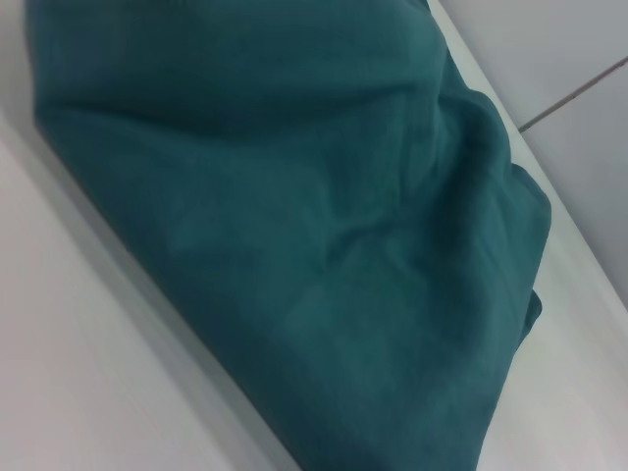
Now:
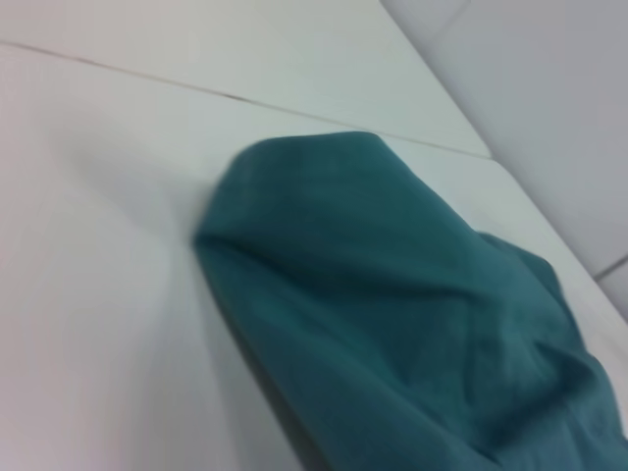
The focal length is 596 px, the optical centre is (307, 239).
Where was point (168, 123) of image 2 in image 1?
out of view
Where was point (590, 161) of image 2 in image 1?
out of view
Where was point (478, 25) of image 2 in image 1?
out of view
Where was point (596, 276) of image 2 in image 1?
[524, 130]
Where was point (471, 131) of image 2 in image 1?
out of view
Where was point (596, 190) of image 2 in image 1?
[535, 31]
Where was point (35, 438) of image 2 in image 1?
out of view
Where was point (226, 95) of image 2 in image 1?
out of view
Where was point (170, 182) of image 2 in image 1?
out of view
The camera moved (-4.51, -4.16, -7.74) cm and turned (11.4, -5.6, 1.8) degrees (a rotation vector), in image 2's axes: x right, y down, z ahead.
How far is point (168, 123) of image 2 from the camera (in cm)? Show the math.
In image 1: out of view, so can't triangulate
Depth ~ 34.2 cm
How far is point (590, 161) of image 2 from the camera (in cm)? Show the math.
In image 1: out of view, so can't triangulate
Depth ~ 72.3 cm
